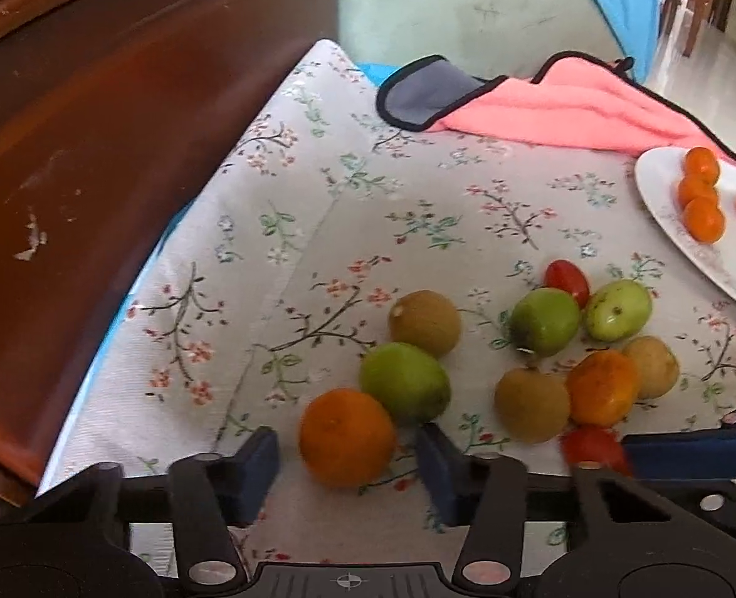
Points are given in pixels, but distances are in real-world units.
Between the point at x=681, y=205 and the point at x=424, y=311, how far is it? My estimate is 22.6 centimetres.
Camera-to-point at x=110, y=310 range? The camera is 17.6 centimetres from the point at x=110, y=310.
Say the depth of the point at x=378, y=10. The depth is 40.1 centimetres.
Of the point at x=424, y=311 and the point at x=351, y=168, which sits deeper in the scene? The point at x=351, y=168.
